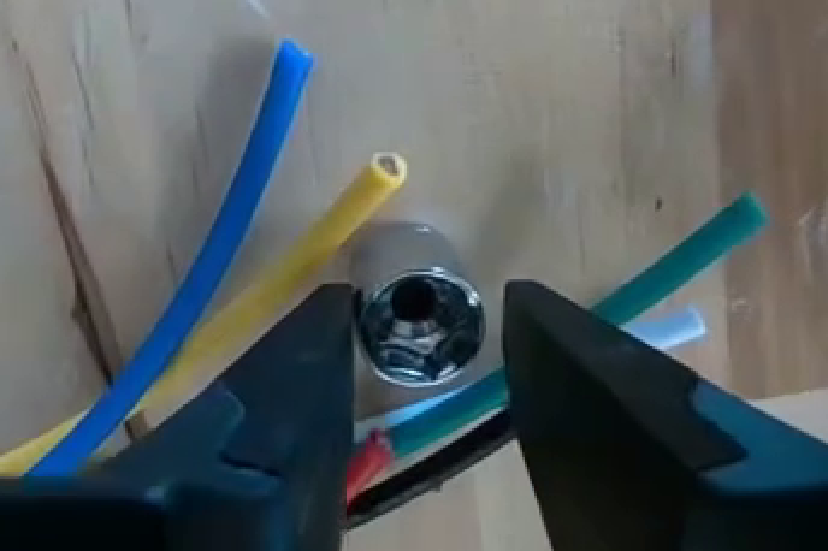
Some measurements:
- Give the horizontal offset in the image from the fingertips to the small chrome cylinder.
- Left by 0.3 cm
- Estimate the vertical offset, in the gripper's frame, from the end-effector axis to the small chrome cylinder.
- Up by 0.6 cm
